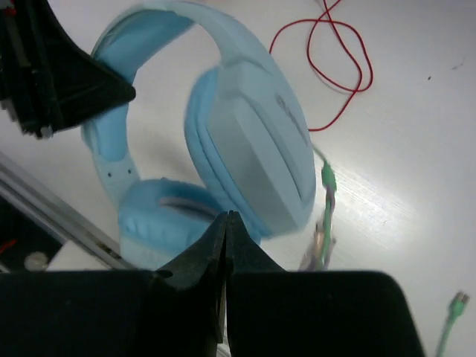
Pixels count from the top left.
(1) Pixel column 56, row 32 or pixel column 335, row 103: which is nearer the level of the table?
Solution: pixel column 335, row 103
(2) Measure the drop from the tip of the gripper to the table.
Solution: around 26.9 cm
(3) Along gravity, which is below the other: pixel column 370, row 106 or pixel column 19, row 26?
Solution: pixel column 370, row 106
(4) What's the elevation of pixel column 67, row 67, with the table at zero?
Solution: around 23.6 cm
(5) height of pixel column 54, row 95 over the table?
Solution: around 23.8 cm
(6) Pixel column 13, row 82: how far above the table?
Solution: around 26.3 cm
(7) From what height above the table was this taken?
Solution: around 41.9 cm
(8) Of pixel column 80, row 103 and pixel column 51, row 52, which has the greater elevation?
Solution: pixel column 51, row 52
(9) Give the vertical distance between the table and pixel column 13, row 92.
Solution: around 26.0 cm
